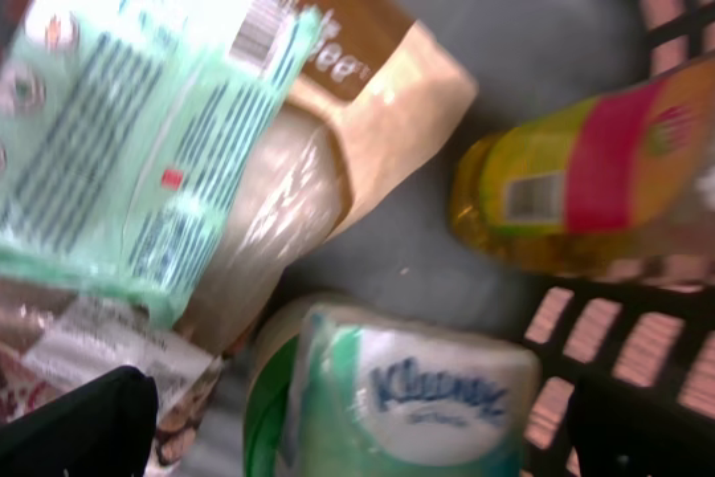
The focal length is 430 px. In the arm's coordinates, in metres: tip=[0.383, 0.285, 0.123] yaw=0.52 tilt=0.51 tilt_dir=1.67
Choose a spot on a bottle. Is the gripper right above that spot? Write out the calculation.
Bottle: at (617, 158)
Going straight down, the gripper lands at: (349, 391)
Gap right in the image ≈ 0.073 m
Gap up in the image ≈ 0.056 m
Image right, in the arm's axes = (cos(yaw), sin(yaw)) = (cos(0.52), sin(0.52)) = (0.868, 0.497)
Image up, in the arm's axes = (-sin(yaw), cos(yaw)) = (-0.497, 0.868)
Move = gap right × image right + gap up × image up = 0.073 × (0.868, 0.497) + 0.056 × (-0.497, 0.868) = (0.036, 0.085) m
Goal = tip + move = (0.383, 0.285) + (0.036, 0.085) = (0.419, 0.370) m
Distance to move = √(0.036² + 0.085²) = 0.092 m
Lined up (within 0.02 m)? 0.092 ≥ 0.02, so no
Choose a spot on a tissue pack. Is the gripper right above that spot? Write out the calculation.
Tissue pack: at (407, 390)
Going straight down, the gripper lands at: (349, 391)
Gap right in the image ≈ 0.007 m
Gap up in the image ≈ 0.005 m
Image right, in the arm's axes = (cos(yaw), sin(yaw)) = (cos(0.52), sin(0.52)) = (0.868, 0.497)
Image up, in the arm's axes = (-sin(yaw), cos(yaw)) = (-0.497, 0.868)
Move = gap right × image right + gap up × image up = 0.007 × (0.868, 0.497) + 0.005 × (-0.497, 0.868) = (0.004, 0.008) m
Goal = tip + move = (0.383, 0.285) + (0.004, 0.008) = (0.387, 0.293) m
Distance to move = √(0.004² + 0.008²) = 0.009 m
Lined up (within 0.02 m)? 0.009 < 0.02, so yes
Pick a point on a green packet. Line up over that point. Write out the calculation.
Green packet: at (114, 146)
Going straight down, the gripper lands at: (349, 391)
Gap right in the image ≈ -0.061 m
Gap up in the image ≈ 0.059 m
Image right, in the arm's axes = (cos(yaw), sin(yaw)) = (cos(0.52), sin(0.52)) = (0.868, 0.497)
Image up, in the arm's axes = (-sin(yaw), cos(yaw)) = (-0.497, 0.868)
Move = gap right × image right + gap up × image up = -0.061 × (0.868, 0.497) + 0.059 × (-0.497, 0.868) = (-0.082, 0.021) m
Goal = tip + move = (0.383, 0.285) + (-0.082, 0.021) = (0.301, 0.306) m
Distance to move = √((-0.082)² + 0.021²) = 0.085 m
Lined up before moving (within 0.02 m)? 0.085 ≥ 0.02, so no
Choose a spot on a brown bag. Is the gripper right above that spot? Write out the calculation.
Brown bag: at (384, 98)
Going straight down, the gripper lands at: (349, 391)
Gap right in the image ≈ 0.030 m
Gap up in the image ≈ 0.092 m
Image right, in the arm's axes = (cos(yaw), sin(yaw)) = (cos(0.52), sin(0.52)) = (0.868, 0.497)
Image up, in the arm's axes = (-sin(yaw), cos(yaw)) = (-0.497, 0.868)
Move = gap right × image right + gap up × image up = 0.030 × (0.868, 0.497) + 0.092 × (-0.497, 0.868) = (-0.020, 0.095) m
Goal = tip + move = (0.383, 0.285) + (-0.020, 0.095) = (0.363, 0.380) m
Distance to move = √((-0.020)² + 0.095²) = 0.097 m
Lined up (within 0.02 m)? 0.097 ≥ 0.02, so no
